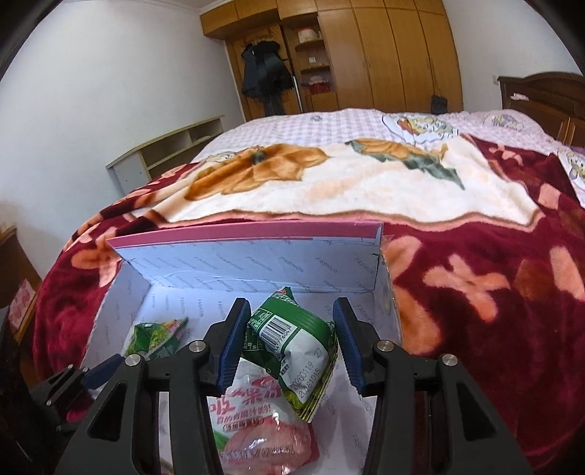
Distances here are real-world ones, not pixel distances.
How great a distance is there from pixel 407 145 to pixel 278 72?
2771 millimetres

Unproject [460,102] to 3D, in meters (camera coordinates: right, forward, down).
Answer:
(2.030, 1.727, -1.729)

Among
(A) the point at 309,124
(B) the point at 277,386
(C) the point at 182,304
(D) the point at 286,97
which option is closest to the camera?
(B) the point at 277,386

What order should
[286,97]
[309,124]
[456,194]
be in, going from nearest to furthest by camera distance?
[456,194]
[309,124]
[286,97]

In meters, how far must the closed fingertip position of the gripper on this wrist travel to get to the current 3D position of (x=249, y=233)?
0.058

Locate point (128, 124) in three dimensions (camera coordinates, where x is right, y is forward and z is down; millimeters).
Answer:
(-1287, 1220, -944)

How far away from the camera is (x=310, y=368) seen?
0.088 m

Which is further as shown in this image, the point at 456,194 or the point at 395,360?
the point at 456,194

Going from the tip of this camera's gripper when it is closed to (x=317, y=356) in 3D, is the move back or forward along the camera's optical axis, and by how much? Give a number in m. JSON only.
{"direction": "back", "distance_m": 0.038}

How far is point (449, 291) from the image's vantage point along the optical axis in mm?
153

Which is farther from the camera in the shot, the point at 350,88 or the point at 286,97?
the point at 286,97

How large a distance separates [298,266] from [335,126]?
28.37 inches

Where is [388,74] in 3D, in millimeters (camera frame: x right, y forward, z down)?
(1077, 1838, -1936)

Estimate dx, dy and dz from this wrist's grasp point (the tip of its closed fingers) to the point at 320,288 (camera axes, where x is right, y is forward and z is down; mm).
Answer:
(23, 64, 2)

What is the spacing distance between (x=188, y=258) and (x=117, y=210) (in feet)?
1.264

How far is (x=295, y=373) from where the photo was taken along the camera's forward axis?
0.087 m

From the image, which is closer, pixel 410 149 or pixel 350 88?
pixel 410 149

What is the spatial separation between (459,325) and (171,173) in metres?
0.808

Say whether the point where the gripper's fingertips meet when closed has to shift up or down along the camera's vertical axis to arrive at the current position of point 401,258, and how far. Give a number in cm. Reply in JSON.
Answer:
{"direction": "up", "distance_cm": 2.3}

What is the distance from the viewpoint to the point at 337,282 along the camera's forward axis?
17.9cm

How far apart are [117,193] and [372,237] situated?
1.747m

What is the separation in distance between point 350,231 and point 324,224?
0.052 ft

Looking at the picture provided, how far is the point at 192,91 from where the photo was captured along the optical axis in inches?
73.37

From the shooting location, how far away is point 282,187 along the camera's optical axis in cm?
42.3

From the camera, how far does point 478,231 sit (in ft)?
0.714

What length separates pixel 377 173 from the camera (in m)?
0.406

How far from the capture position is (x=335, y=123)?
29.25 inches
